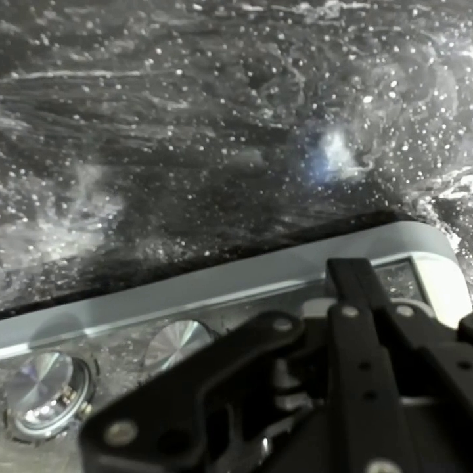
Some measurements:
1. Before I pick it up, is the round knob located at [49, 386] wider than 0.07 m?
no
